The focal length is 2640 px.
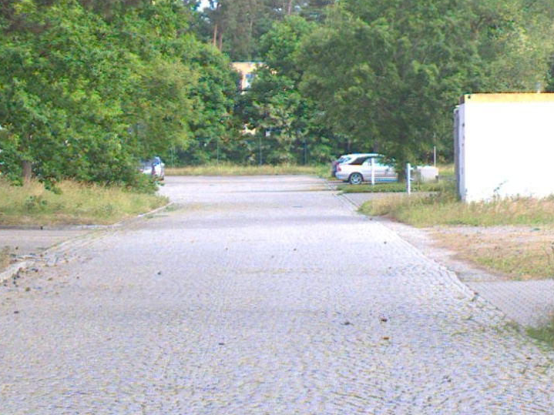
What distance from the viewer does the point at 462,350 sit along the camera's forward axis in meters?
21.3

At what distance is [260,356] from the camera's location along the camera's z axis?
67.3 feet

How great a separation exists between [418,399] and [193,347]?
4.56 metres

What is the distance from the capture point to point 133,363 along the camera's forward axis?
65.4 feet

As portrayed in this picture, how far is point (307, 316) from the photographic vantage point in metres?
25.6

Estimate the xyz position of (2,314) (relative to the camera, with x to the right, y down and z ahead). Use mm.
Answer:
(-2770, 1077, 26704)

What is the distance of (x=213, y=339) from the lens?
2241 cm

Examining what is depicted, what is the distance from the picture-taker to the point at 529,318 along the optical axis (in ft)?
83.7

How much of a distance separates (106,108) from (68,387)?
44972mm

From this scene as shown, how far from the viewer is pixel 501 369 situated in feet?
64.8

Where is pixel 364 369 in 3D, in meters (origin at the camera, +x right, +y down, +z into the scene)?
(0.64, 1.18, 19.42)

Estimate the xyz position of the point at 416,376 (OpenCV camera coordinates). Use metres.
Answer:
(0.99, 1.20, 18.77)

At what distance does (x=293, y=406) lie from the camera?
54.2ft

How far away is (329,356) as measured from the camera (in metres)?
20.5
